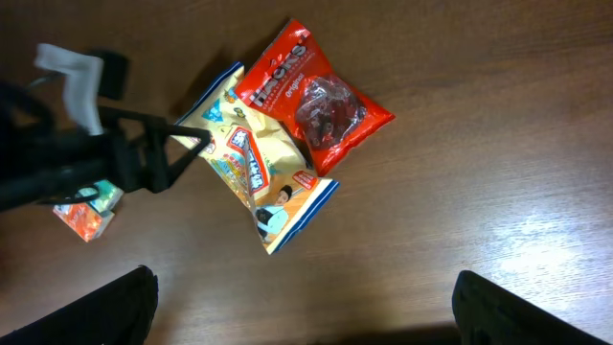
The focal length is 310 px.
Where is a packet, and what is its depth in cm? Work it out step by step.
Position in the image: (254, 157)
Opposite edges: (203, 94), (307, 223)
Span in pixels = sqrt((307 - 203)**2 + (223 - 94)**2) = 166 px
True span ~ 20.5 cm
Depth = focal length * true span / span in pixels = 310 * 20.5 / 166 = 38.3 cm
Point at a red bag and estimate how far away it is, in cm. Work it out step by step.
Position in the image: (292, 87)
Opposite edges: (263, 54), (355, 145)
Span in pixels = sqrt((355 - 263)**2 + (145 - 54)**2) = 129 px
True span ~ 15.1 cm
Depth = focal length * true span / span in pixels = 310 * 15.1 / 129 = 36.3 cm
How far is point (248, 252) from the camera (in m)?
0.441
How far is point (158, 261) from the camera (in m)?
0.471
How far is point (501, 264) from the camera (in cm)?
38.3
